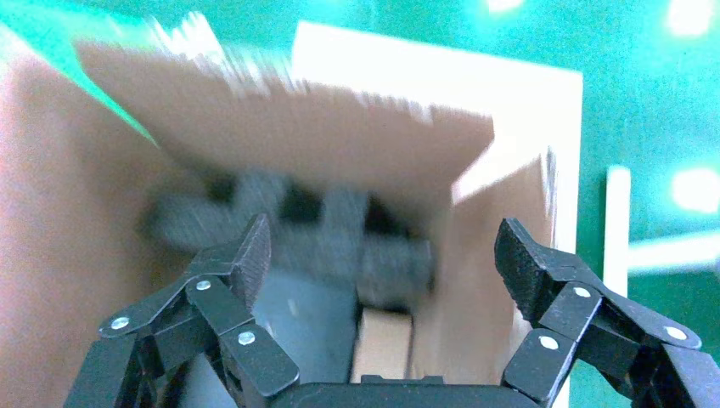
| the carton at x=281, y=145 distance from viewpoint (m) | 0.261 |
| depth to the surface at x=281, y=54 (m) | 0.441 |
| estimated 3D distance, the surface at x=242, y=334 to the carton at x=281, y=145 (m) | 0.191 |
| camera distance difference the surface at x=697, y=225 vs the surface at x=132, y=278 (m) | 0.120 |
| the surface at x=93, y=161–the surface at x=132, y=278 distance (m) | 0.105 |
